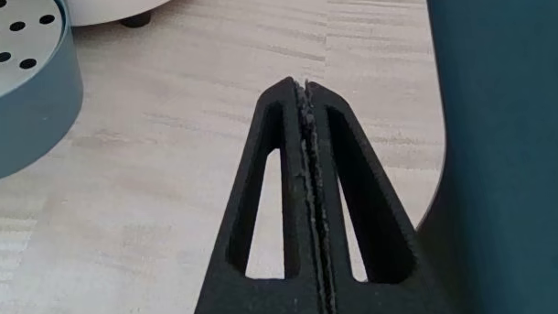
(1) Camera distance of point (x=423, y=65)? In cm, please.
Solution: 36.3 cm
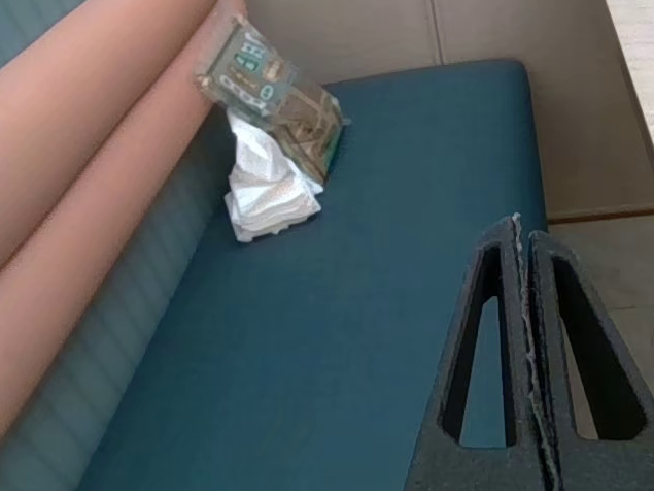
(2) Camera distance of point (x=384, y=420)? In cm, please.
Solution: 74.7 cm
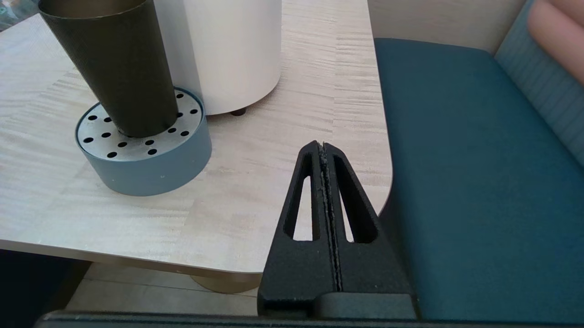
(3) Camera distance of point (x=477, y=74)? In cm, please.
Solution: 104.4 cm
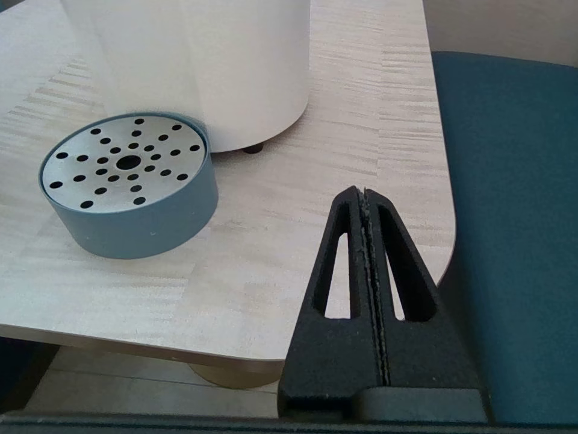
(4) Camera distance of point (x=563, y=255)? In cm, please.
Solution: 64.9 cm
